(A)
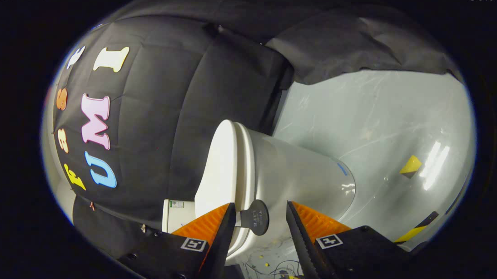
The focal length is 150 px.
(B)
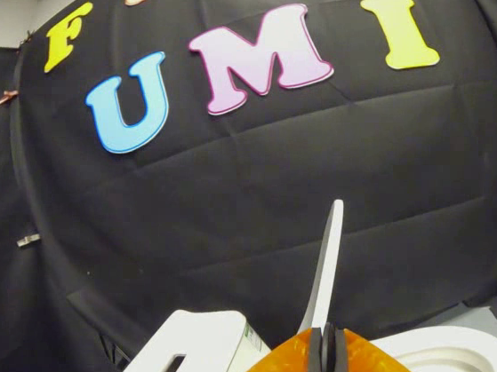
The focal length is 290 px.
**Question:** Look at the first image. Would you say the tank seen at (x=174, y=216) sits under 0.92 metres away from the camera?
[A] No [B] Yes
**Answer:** [B] Yes

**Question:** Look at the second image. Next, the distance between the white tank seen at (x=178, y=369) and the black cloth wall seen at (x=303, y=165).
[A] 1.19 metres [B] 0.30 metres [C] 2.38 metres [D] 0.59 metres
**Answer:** [D] 0.59 metres

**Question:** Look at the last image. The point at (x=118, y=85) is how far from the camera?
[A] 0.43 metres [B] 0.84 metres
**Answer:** [B] 0.84 metres

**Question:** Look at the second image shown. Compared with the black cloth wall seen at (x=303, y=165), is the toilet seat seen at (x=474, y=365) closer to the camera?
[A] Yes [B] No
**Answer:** [A] Yes

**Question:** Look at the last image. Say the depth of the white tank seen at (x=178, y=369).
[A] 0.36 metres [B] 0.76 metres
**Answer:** [A] 0.36 metres

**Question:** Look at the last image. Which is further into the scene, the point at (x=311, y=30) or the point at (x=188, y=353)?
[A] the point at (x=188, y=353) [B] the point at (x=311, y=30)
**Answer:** [B] the point at (x=311, y=30)

